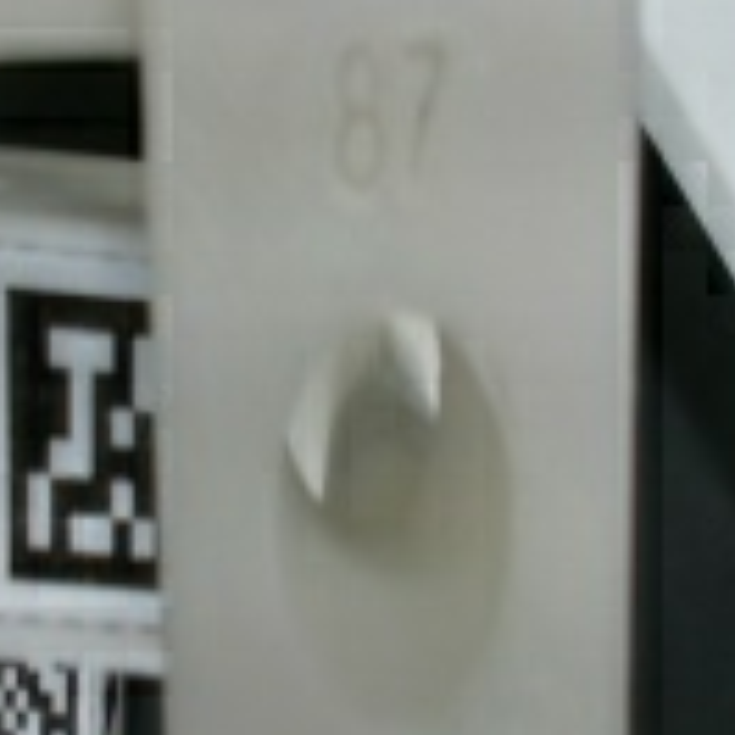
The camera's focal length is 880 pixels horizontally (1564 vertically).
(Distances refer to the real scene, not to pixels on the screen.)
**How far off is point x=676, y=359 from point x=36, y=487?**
5.9 inches

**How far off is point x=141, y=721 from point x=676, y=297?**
5.4 inches

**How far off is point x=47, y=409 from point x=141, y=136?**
4.1 inches

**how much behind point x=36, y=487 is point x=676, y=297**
4.0 inches

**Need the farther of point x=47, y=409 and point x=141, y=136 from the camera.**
point x=141, y=136

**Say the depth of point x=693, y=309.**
8.0 inches

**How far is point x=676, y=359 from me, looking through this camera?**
8.0 inches

